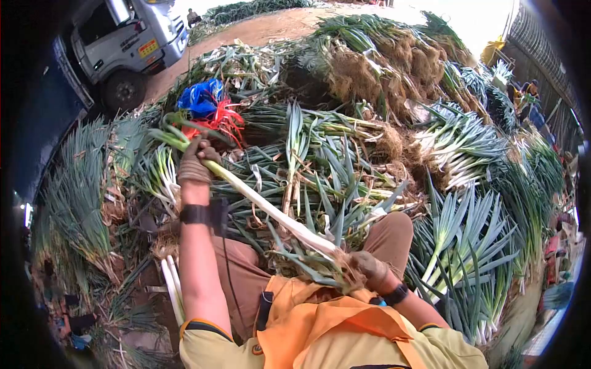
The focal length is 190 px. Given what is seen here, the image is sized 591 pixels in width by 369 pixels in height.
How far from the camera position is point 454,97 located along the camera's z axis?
131.3 centimetres

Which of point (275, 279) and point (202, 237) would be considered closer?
point (202, 237)

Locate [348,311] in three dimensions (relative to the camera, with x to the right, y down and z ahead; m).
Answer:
(0.059, 0.155, 0.201)

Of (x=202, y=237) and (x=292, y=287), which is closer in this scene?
(x=202, y=237)

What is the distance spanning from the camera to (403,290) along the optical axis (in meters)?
0.326

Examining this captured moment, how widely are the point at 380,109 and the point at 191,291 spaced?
58.23 inches

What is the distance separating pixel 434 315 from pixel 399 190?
0.716 metres

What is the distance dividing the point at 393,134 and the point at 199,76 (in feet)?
4.907

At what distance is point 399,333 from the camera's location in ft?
0.560

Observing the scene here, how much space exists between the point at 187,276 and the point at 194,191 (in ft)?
0.534

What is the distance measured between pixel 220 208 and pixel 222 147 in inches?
40.23

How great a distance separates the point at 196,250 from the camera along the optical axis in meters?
0.290

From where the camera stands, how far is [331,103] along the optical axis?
1.254m

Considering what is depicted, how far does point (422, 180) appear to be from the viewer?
3.447 feet

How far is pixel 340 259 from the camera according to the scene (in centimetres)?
32.9

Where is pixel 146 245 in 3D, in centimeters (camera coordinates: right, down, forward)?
(-113.7, 40.8, 99.5)

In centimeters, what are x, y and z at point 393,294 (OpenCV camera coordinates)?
(19.7, 22.7, 33.0)

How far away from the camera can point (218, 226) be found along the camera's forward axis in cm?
33.2

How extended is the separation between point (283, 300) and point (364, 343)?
27.3 cm

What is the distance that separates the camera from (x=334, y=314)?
206 mm
